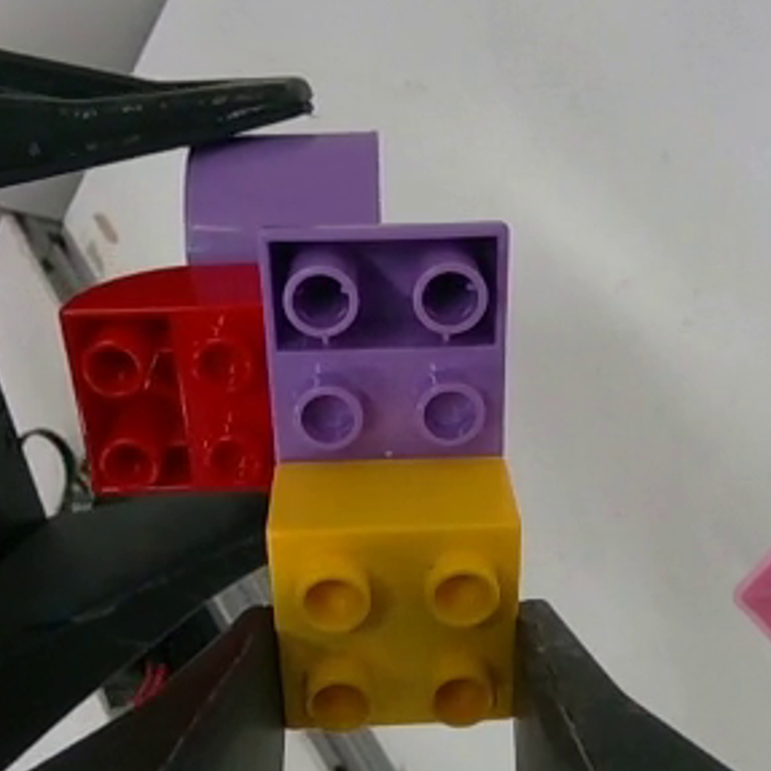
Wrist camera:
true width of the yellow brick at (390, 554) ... 3 cm.
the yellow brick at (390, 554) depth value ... 13 cm.
